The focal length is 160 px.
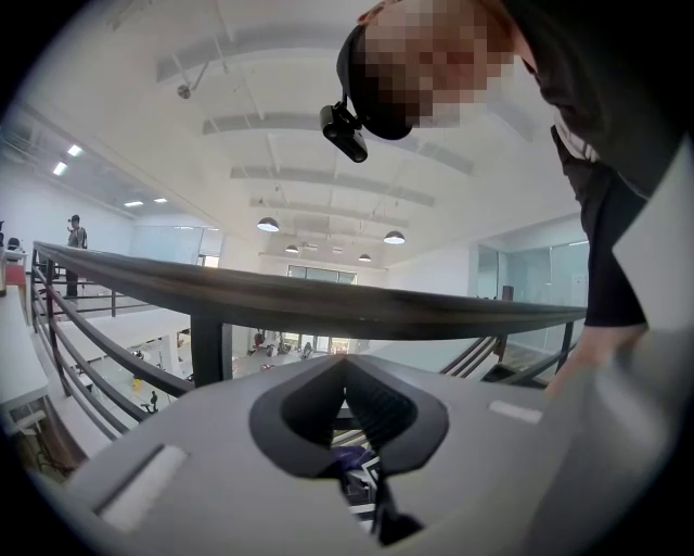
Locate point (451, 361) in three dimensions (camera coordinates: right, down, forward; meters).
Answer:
(1.194, 0.940, 1.558)

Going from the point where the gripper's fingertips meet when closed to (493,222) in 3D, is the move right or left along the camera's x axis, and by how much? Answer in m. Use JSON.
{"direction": "right", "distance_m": 2.007}

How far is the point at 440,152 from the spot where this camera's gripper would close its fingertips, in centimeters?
298.8

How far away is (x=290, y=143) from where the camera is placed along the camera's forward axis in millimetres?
2119

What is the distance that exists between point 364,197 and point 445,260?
2138 mm

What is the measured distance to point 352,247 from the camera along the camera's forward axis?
19.018 ft

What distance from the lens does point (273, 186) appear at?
3.20 m

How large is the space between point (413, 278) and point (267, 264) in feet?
16.07

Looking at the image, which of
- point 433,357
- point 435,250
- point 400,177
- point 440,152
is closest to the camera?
point 433,357

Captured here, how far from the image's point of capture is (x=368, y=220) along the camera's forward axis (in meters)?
4.10

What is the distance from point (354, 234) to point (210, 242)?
4.14 meters

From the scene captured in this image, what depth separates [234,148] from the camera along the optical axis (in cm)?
208.9

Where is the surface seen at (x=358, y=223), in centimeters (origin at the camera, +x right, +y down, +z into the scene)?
(35.9, -156.3, 455.2)

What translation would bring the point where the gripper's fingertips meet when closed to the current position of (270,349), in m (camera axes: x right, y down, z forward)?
(-2.752, 2.550, 5.325)

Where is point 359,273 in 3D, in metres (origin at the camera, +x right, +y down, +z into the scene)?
(0.507, -0.177, 6.074)

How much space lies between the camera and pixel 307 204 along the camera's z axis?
154.18 inches

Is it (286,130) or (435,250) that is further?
(435,250)

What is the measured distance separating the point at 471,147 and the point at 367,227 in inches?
129.62

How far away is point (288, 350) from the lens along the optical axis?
5645 mm

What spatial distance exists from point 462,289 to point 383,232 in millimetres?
3002

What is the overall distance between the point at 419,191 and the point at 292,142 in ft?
8.23

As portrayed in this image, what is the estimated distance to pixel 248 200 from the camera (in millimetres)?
3691

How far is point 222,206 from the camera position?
286.9 cm

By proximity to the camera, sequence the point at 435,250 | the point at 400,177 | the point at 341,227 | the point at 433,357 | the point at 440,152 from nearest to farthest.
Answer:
the point at 433,357 < the point at 440,152 < the point at 400,177 < the point at 435,250 < the point at 341,227

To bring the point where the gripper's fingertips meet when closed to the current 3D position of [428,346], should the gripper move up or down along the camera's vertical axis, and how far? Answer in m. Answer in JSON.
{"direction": "down", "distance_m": 0.645}

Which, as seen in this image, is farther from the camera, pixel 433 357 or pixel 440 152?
pixel 440 152

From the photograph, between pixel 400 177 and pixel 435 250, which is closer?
pixel 400 177
